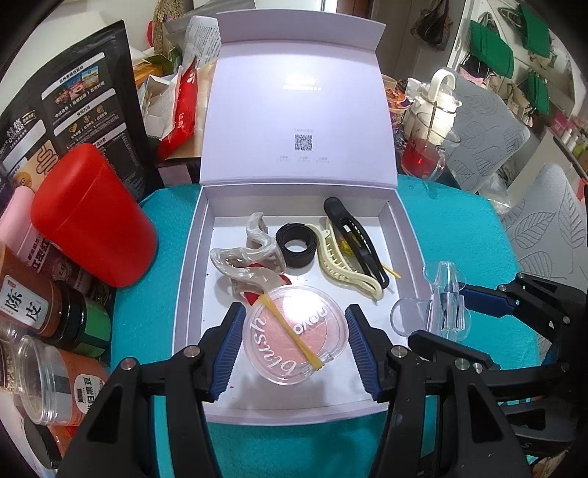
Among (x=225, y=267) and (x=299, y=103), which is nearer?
(x=225, y=267)

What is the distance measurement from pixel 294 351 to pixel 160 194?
0.287m

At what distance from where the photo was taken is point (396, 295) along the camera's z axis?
23.2 centimetres

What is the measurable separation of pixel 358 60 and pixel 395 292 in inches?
12.29

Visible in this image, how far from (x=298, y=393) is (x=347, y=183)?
219mm

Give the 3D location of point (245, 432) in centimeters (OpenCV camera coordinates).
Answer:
(-4.4, 17.1, 15.6)

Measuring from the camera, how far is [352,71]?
22.2 centimetres

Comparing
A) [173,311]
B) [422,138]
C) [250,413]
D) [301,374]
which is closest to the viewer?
[301,374]

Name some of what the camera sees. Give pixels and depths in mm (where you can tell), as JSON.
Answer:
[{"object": "black band", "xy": [296, 244]}, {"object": "red canister", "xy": [92, 217]}, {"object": "long black clip", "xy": [352, 235], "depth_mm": 228}, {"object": "pink container", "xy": [16, 224]}, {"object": "teal mat", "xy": [459, 228], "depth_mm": 285}, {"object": "open lavender box", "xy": [191, 257], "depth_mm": 195}]

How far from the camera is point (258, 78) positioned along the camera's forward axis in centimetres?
21.5

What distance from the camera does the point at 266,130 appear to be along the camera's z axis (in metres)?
0.221

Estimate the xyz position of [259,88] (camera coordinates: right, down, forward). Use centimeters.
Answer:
(-3.9, -19.0, 21.6)

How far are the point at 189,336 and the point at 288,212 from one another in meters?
0.175

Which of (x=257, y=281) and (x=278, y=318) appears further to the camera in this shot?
(x=257, y=281)

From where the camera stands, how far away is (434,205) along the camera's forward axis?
301 mm

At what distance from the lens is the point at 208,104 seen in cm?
21.3

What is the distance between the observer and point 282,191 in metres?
0.238

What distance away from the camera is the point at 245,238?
0.841 feet
